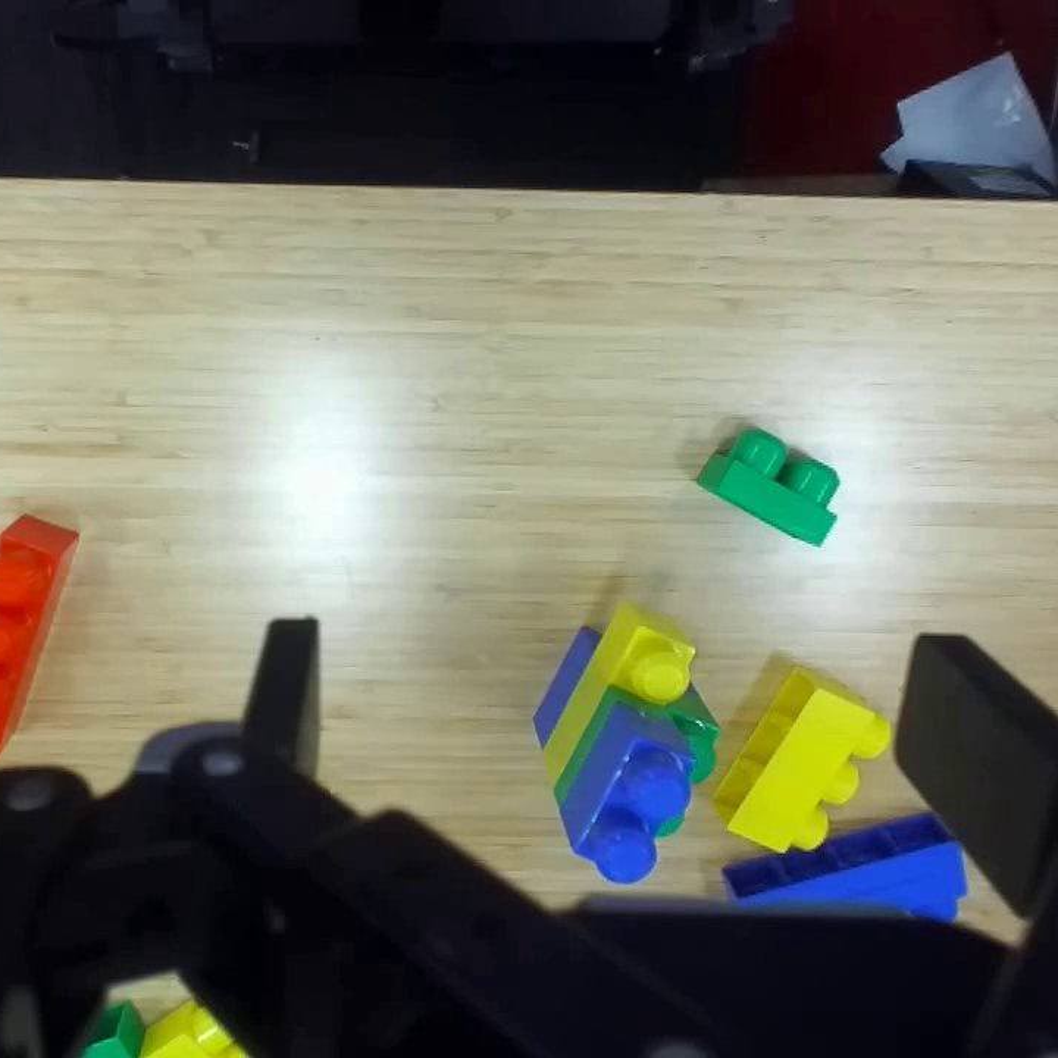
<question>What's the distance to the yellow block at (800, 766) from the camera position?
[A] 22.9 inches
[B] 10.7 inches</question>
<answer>A</answer>
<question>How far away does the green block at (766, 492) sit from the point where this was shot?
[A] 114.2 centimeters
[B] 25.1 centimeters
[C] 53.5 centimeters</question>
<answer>C</answer>
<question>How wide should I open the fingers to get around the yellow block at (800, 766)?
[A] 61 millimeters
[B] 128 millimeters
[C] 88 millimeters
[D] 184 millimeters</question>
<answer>A</answer>
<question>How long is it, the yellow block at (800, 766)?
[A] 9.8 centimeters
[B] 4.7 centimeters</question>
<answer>A</answer>
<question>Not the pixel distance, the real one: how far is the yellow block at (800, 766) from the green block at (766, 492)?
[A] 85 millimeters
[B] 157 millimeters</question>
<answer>B</answer>
